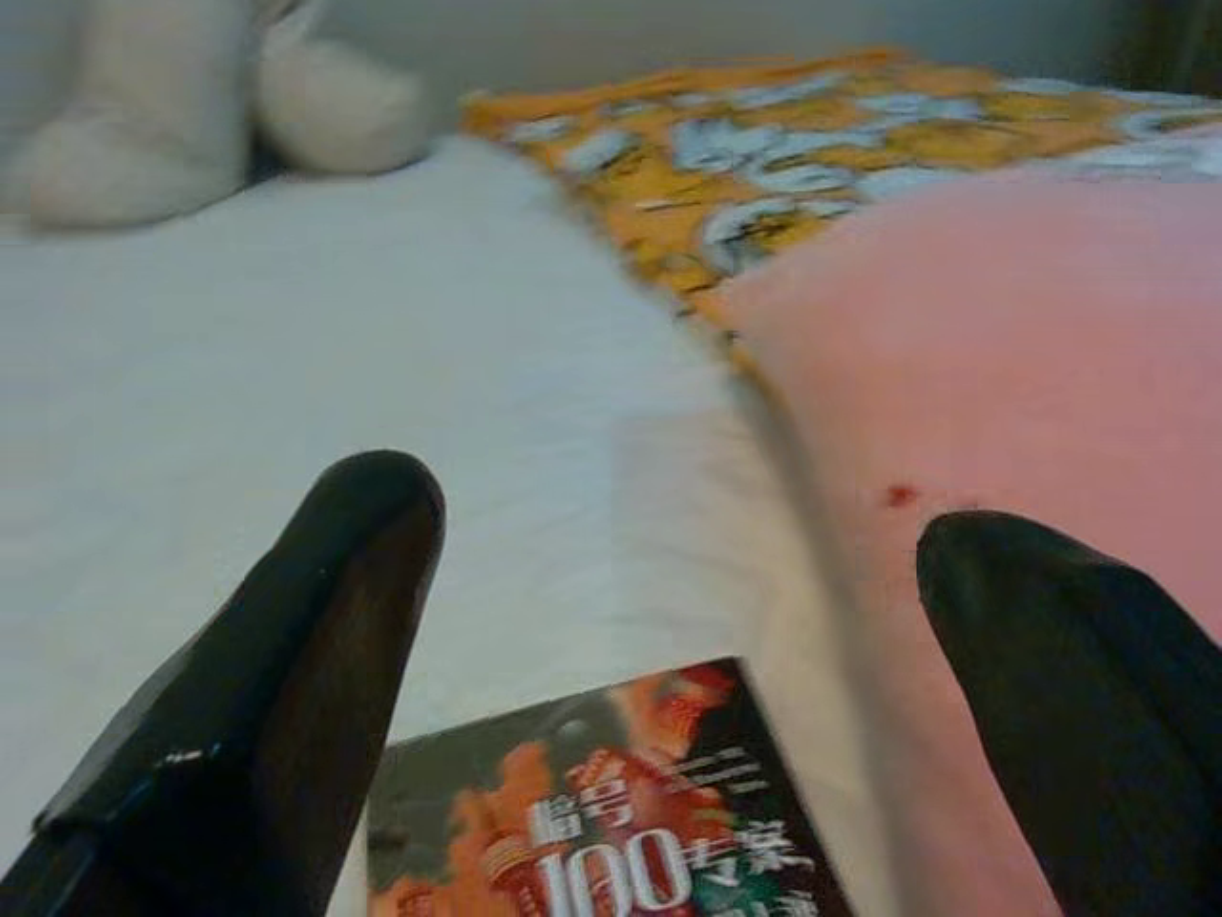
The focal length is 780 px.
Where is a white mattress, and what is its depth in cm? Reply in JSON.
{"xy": [604, 520], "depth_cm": 38.9}
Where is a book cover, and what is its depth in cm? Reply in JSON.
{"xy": [634, 797], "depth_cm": 25.1}
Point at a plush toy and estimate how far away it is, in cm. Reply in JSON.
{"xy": [146, 144], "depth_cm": 86.1}
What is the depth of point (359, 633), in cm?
7.5
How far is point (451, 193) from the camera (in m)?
0.853
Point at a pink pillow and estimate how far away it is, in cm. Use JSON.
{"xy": [999, 342], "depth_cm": 24.0}
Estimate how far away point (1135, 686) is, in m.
0.065
